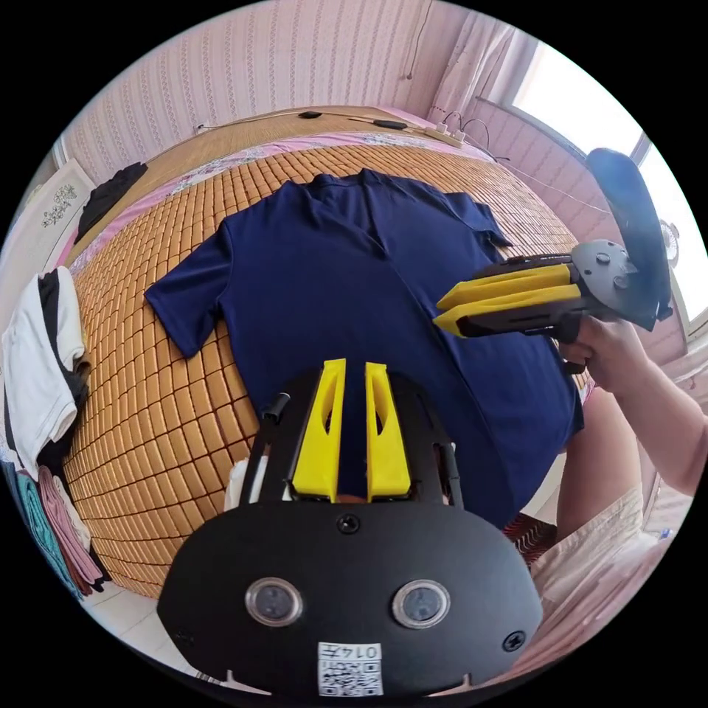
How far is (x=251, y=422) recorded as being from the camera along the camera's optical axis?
7.22 inches

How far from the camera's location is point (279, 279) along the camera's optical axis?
23.3 centimetres

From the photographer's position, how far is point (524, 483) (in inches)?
7.32

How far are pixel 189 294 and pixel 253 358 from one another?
144 mm

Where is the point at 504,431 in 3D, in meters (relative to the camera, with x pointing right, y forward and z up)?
(0.176, 0.204, -0.083)

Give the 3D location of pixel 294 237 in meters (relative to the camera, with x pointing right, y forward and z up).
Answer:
(-0.088, 0.255, 0.174)

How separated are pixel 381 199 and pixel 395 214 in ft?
0.162

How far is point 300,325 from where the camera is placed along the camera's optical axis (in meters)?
0.218

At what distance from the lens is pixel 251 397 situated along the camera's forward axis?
0.622ft

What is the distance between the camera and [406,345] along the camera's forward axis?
0.733 ft

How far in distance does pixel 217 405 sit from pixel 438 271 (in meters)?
0.318

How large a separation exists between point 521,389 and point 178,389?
42.1 cm

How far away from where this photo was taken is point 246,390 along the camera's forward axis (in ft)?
0.629

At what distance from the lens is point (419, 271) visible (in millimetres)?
257

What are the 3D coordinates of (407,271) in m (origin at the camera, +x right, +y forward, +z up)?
(0.067, 0.255, 0.120)

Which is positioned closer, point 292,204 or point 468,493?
point 468,493

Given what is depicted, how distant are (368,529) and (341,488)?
0.152 meters

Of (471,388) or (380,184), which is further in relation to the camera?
(380,184)

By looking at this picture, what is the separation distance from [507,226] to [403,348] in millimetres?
448

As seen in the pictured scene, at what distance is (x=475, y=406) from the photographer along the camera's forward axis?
210mm
